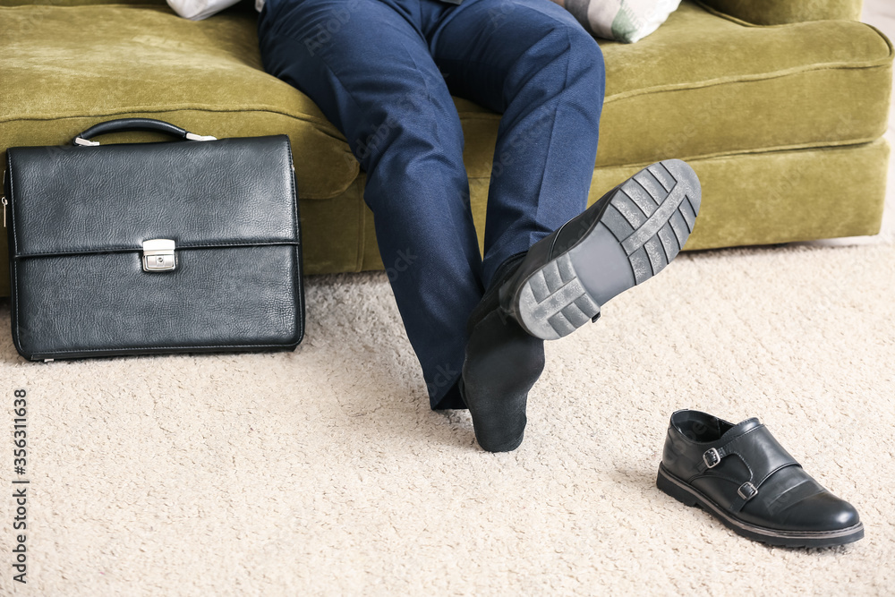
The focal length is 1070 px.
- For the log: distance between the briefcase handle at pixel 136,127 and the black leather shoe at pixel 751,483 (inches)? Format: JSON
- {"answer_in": 38.8}
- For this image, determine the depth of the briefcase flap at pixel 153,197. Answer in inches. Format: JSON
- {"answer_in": 59.7}
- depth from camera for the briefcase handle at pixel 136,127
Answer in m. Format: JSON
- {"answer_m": 1.564}
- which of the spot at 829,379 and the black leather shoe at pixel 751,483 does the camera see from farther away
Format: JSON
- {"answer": "spot at 829,379"}
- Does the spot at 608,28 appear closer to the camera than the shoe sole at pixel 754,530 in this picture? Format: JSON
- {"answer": false}
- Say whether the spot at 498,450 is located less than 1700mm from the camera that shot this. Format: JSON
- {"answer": true}
